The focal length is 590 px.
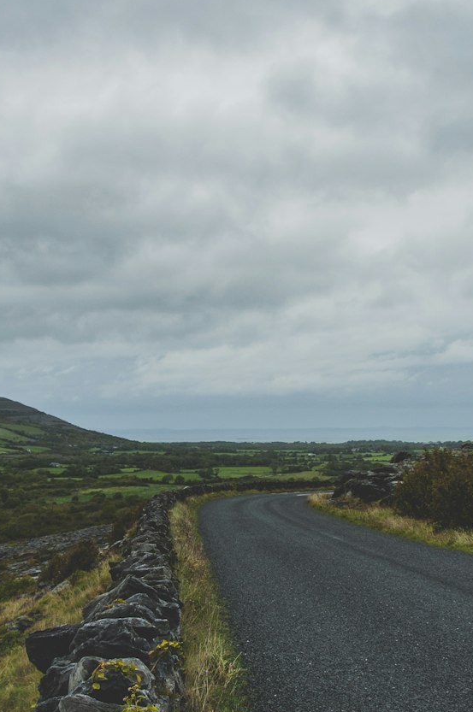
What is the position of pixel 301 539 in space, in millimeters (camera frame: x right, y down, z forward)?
(2485, 7178, 21389)

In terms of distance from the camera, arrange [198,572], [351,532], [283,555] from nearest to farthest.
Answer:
[198,572]
[283,555]
[351,532]

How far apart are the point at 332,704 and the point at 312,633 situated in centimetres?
297

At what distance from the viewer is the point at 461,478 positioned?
72.4ft

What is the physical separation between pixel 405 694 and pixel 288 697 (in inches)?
57.2

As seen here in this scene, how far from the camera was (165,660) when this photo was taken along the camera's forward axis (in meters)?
6.44

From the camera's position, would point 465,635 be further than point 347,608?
No

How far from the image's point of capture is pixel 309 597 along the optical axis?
12.0 meters

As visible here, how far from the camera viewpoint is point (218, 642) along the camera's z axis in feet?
27.0

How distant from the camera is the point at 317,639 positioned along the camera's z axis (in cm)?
897

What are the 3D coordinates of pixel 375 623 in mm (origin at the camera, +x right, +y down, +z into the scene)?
(2464, 4806, 9628)

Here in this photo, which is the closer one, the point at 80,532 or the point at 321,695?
the point at 321,695

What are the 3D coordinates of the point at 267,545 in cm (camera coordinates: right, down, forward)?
(112, 704, 2032)

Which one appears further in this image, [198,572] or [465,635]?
[198,572]

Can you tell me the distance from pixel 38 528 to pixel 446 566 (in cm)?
5020

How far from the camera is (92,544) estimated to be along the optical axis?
2606cm

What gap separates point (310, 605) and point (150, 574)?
131 inches

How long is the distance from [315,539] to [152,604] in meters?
13.8

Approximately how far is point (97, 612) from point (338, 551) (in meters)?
11.2

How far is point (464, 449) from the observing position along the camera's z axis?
3777 cm

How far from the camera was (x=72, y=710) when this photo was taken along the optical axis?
14.6ft

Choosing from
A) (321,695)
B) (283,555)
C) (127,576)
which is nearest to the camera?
(321,695)

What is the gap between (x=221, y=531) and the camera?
2607 cm
